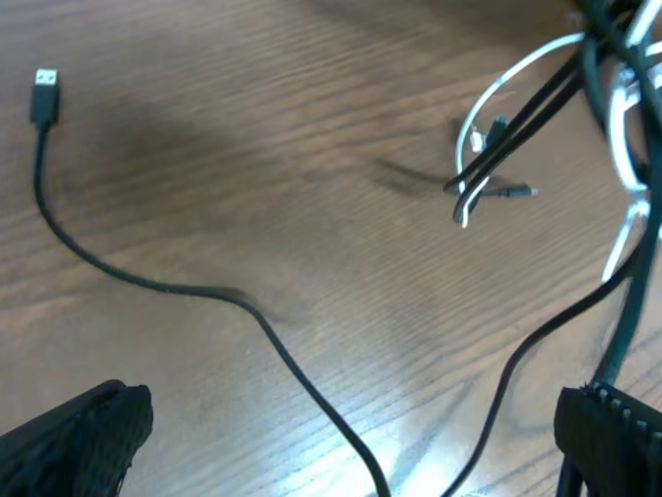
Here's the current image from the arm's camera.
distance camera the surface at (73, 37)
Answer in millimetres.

around 330 millimetres

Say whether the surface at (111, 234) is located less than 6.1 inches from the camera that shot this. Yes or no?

no

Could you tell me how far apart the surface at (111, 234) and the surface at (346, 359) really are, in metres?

around 0.179 metres

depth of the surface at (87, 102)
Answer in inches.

around 12.6 inches

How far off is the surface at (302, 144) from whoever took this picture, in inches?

around 13.4 inches

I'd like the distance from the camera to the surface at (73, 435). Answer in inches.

around 2.9 inches

